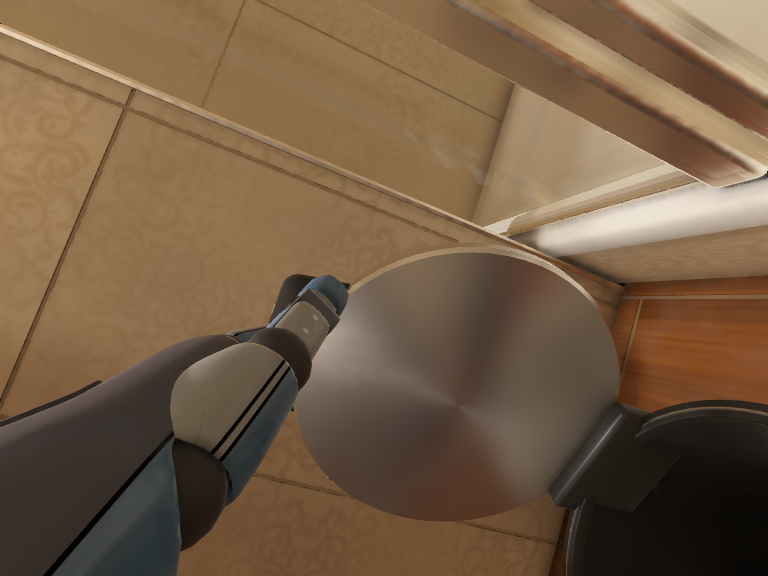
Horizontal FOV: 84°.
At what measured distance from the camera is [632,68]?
24.9cm

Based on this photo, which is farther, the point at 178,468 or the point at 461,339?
the point at 461,339

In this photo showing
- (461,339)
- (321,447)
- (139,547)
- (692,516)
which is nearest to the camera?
(139,547)

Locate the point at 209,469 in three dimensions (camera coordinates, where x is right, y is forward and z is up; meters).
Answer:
(-0.030, 0.073, -0.031)

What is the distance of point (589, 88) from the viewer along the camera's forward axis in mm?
251

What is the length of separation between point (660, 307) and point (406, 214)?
0.312m

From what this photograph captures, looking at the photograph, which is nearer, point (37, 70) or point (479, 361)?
point (479, 361)

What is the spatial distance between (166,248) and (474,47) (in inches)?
12.83

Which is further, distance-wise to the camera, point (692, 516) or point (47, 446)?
point (692, 516)

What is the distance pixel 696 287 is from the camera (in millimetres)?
458

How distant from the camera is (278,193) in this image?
441 mm

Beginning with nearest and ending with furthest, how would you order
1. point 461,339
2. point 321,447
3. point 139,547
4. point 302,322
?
point 139,547 < point 302,322 < point 461,339 < point 321,447

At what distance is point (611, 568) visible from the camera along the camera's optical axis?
0.239m

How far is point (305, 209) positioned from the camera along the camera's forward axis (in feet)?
1.468

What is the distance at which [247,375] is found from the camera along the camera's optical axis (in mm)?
88

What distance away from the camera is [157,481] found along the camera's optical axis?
6.2 cm

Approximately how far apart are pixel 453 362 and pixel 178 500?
0.160 metres

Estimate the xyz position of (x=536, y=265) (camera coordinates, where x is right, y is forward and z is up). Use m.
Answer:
(0.070, 0.195, 0.010)

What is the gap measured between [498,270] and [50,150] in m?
0.422

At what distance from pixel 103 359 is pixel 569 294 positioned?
403mm

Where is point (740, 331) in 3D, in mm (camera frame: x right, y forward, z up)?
(336, 401, -41)

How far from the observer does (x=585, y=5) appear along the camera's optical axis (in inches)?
8.18

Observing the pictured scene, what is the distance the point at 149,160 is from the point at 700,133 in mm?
447
